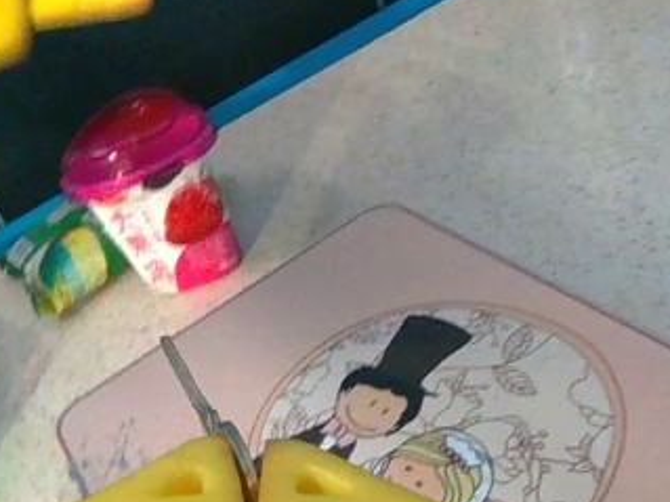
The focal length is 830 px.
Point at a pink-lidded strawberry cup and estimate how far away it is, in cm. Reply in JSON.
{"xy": [135, 162], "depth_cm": 47.0}
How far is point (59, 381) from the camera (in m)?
0.498
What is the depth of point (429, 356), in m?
0.283
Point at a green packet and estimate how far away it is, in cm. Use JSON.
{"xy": [64, 259], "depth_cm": 56.1}
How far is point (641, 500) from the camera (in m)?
0.213
